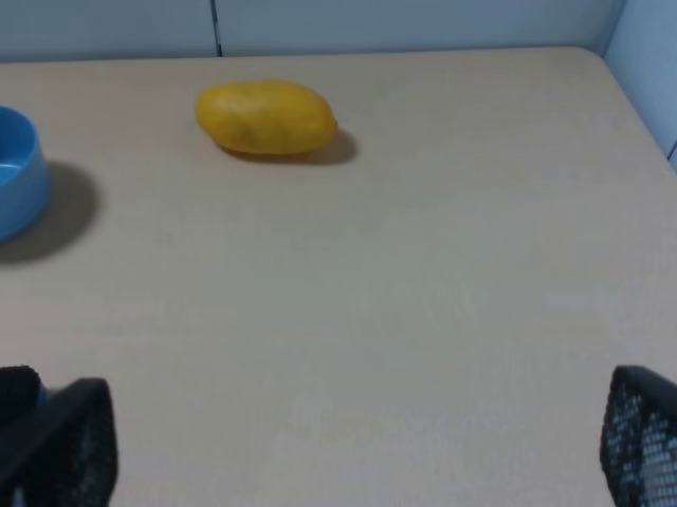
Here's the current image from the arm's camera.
| lens-to-spot at pixel (417, 468) distance (millimetres) | 381 |
| the spot at pixel (580, 435) depth (from camera) (millimetres) | 400 |
| camera-to-spot at pixel (372, 35) distance (millimetres) | 691 |
| the spot at pixel (85, 223)–the spot at pixel (515, 288) distance (millimetres) | 337 |
| farther from camera (the spot at pixel (604, 276) vs the spot at pixel (29, 52)) | spot at pixel (29, 52) |
| the spot at pixel (85, 223) distance to camera (millimetres) | 512 |
